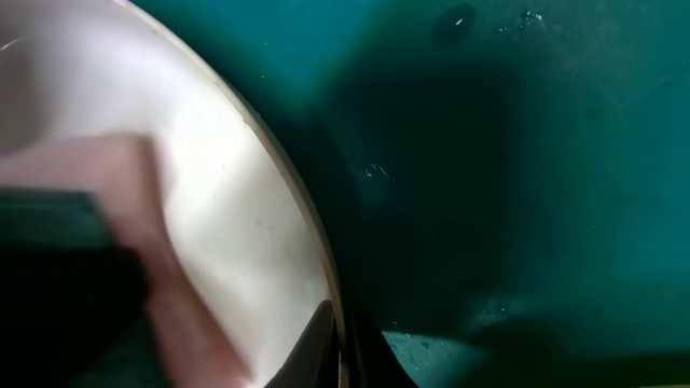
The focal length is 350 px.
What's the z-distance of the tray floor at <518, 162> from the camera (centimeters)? 7.8 cm.
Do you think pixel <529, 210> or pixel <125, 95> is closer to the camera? Pixel <529, 210>.
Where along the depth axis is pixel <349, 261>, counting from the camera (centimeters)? 9.6 cm.
